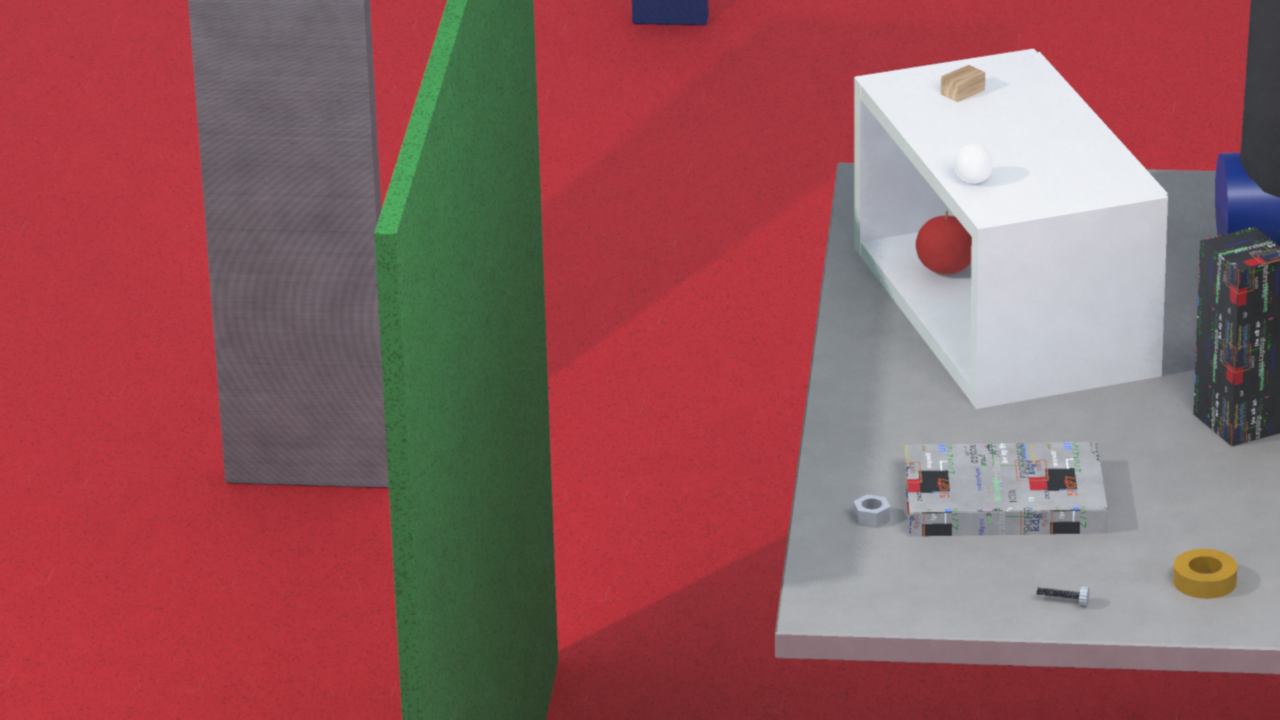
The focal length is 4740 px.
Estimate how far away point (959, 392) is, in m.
4.846
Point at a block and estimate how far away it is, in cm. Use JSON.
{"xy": [962, 83], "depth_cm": 496.1}
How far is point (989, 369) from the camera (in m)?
4.797
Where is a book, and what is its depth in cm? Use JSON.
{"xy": [1005, 489], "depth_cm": 462.2}
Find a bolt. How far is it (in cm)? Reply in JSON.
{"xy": [1067, 594], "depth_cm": 448.0}
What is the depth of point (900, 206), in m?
5.097
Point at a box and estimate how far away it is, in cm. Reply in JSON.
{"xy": [1238, 336], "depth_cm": 467.6}
